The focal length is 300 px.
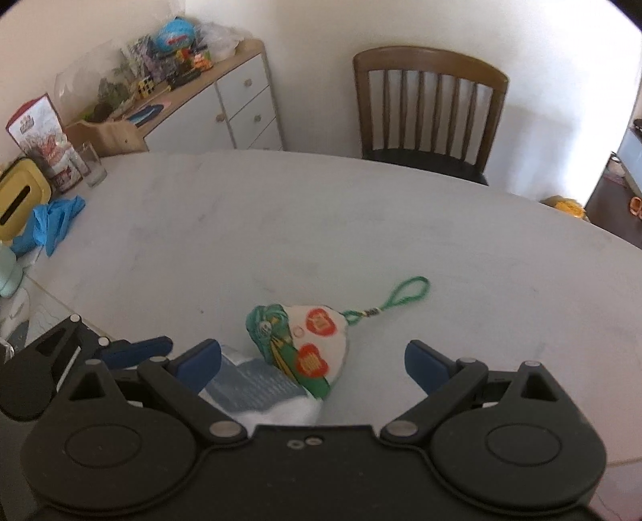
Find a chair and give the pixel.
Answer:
[438,60]

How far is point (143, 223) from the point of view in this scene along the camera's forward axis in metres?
0.351

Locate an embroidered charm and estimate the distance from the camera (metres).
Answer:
[309, 348], 0.191 metres

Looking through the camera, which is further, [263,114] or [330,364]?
[263,114]

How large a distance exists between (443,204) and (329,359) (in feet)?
0.705

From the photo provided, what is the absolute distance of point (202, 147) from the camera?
0.680 m

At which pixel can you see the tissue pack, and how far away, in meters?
(257, 385), 0.167 meters

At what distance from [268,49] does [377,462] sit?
1.113 meters

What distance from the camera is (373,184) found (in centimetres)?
33.0

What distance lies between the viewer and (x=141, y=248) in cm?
32.3

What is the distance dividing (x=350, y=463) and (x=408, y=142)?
1015 millimetres

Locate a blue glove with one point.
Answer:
(52,225)

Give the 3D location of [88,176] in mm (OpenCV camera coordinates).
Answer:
(-440, -188, 433)

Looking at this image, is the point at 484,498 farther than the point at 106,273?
No

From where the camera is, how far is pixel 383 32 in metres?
0.659

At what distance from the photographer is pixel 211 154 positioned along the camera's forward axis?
16.50 inches

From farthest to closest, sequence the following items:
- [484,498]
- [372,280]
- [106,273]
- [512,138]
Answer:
[512,138]
[106,273]
[372,280]
[484,498]

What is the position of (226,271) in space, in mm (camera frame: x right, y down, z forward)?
(-87, -1, 285)

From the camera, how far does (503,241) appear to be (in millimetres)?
265

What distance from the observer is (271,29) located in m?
0.731

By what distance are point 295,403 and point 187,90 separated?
2.517 feet
